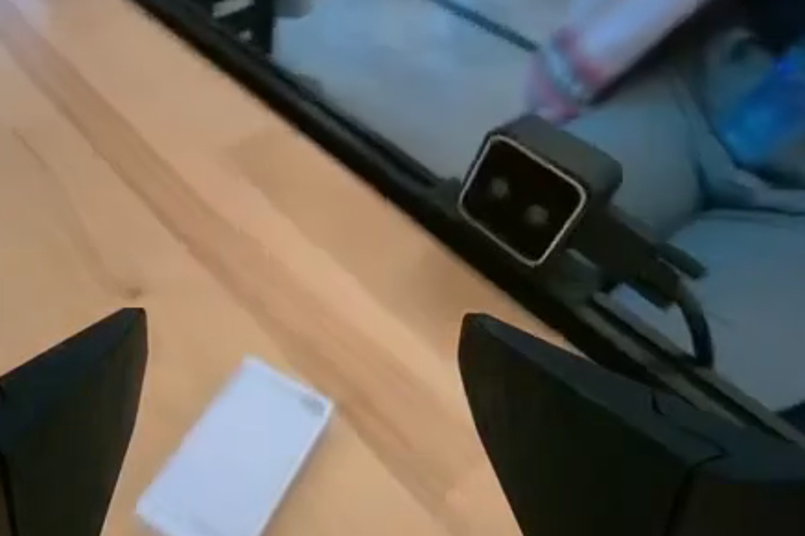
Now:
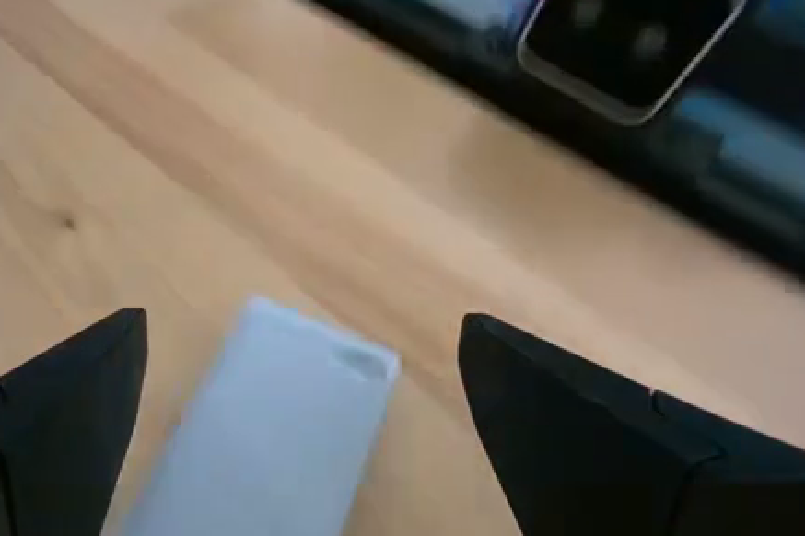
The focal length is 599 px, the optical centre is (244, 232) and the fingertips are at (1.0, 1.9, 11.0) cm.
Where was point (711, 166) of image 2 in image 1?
[587, 300]
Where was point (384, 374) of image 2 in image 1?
[322, 414]
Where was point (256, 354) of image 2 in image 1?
[243, 395]
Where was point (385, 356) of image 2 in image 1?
[326, 402]
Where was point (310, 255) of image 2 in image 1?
[292, 332]
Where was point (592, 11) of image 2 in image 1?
[501, 190]
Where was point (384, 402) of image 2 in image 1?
[318, 432]
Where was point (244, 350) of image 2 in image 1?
[235, 392]
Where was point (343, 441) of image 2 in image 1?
[288, 451]
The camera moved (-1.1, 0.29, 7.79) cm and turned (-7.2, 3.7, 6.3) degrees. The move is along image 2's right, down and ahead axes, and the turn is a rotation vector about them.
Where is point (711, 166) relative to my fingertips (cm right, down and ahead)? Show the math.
In image 1: (587, 300)
Lens distortion: small
Without the rotation = (587, 300) rotated by (7.2, -3.7, -6.3) degrees = (538, 189)
Shift in x = 538 − 711 = -173 px
Pixels from centre = 538 − 244 = 294 px
Depth = (focal length × move right − pixels from centre × move ahead) ÷ shift = (599 × (-1.1) − 294 × 7.79) ÷ (-173) = (-658.9 − 2290.26) ÷ (-173) = -2949.16 ÷ (-173) = 17.0 cm
Right of the camera ≈ 13.4 cm
Down from the camera ≈ -1.9 cm
From the fingertips = (right, down, depth) − fingertips = (13.4, -1.9, 17.0) − (1.0, 1.9, 11.0) = (12.4, -3.8, 6.0) cm
Between the fingers? no
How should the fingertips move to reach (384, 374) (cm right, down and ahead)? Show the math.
In image 1: (322, 414)
Lens distortion: small
Without the rotation = (322, 414) rotated by (7.2, -3.7, -6.3) degrees = (296, 326)
Shift in x = 296 − 384 = -88 px
Pixels from centre = 296 − 244 = 52 px
Depth = (focal length × move right − pixels from centre × move ahead) ÷ shift = (599 × (-1.1) − 52 × 7.79) ÷ (-88) = (-658.9 − 405.08) ÷ (-88) = -1063.98 ÷ (-88) = 12.1 cm
Right of the camera = (x − centre x) × depth ÷ focal length = (384 − 244) × 12.1 ÷ 599 = 2.8 cm
Down from the camera = (y − centre y) × depth ÷ focal length = (374 − 232) × 12.1 ÷ 599 = 2.9 cm
From the fingertips = (right, down, depth) − fingertips = (2.8, 2.9, 12.1) − (1.0, 1.9, 11.0) = (1.8, 1.0, 1.1) cm
Between the fingers? maybe
